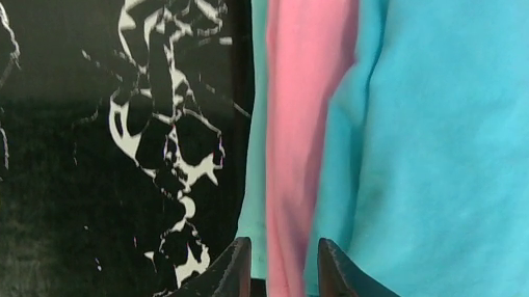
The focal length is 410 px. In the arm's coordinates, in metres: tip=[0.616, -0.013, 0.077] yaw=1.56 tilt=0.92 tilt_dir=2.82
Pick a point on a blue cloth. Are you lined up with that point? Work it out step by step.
Blue cloth: at (467, 191)
Where the gripper would land if lowered vertically: (242, 234)
Error right in the image ≈ 0.074 m
Error up in the image ≈ 0.020 m
Image right, in the arm's axes = (cos(yaw), sin(yaw)) = (cos(1.56), sin(1.56)) = (0.011, 1.000)
Image up, in the arm's axes = (-sin(yaw), cos(yaw)) = (-1.000, 0.011)
Move = error right × image right + error up × image up = 0.074 × (0.011, 1.000) + 0.020 × (-1.000, 0.011) = (-0.019, 0.074) m
New position = tip + move = (0.616, -0.013) + (-0.019, 0.074) = (0.597, 0.061) m
Length of the move = √((-0.019)² + 0.074²) = 0.076 m
Lined up (within 0.02 m)? 0.076 ≥ 0.02, so no
